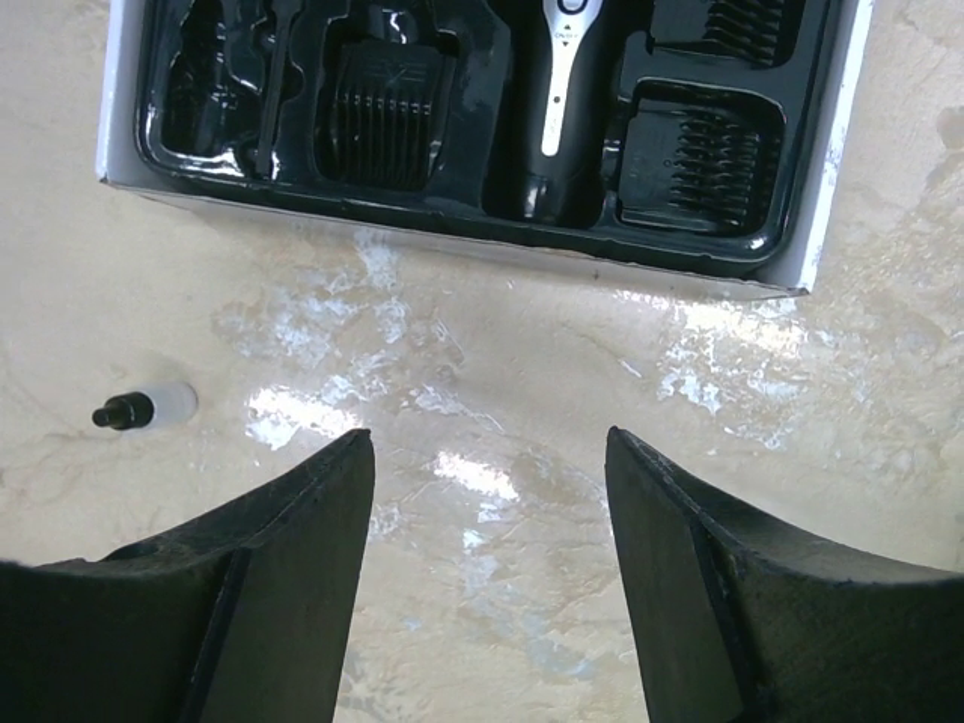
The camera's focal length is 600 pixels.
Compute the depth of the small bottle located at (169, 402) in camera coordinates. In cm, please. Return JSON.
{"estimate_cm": 27.6}
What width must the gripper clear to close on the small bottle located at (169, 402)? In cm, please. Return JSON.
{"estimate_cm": 1.8}
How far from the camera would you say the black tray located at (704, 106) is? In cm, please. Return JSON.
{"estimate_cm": 22.2}
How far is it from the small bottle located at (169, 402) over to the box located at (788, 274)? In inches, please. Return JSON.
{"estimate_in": 10.6}
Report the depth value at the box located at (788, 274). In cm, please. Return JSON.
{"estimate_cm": 21.1}
